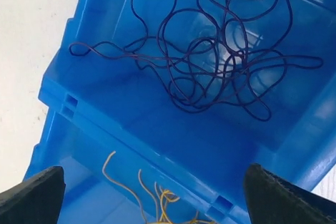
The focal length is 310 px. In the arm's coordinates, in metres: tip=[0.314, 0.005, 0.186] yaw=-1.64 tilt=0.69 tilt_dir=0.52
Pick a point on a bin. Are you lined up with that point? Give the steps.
Bin: pixel (89, 111)
Spot straight below the gripper: (230, 100)
Error right in the picture ≈ -0.086 m
Error up in the picture ≈ 0.005 m (measured parallel to the ground, though from here the point appears below the landing spot)
Picture right, in the arm's axes = (cos(yaw), sin(yaw)) = (cos(-1.64), sin(-1.64)) = (-0.069, -0.998)
Picture up, in the arm's axes = (-sin(yaw), cos(yaw)) = (0.998, -0.069)
Move = error right × picture right + error up × picture up = -0.086 × (-0.069, -0.998) + 0.005 × (0.998, -0.069) = (0.011, 0.085) m
Goal = tip + move = (0.314, 0.005) + (0.011, 0.085) = (0.325, 0.090) m
Length of the move = √(0.011² + 0.085²) = 0.086 m
Lined up (within 0.02 m)? 0.086 ≥ 0.02, so no
